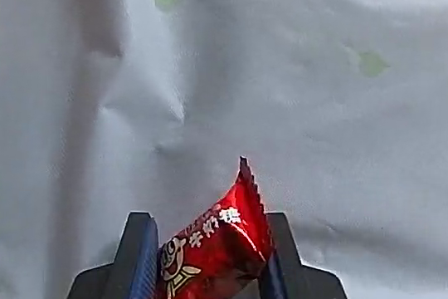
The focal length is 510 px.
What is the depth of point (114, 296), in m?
0.086
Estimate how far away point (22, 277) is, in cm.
12.4
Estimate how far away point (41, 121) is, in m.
0.135
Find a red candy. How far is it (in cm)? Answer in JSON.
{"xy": [223, 252], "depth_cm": 10.8}
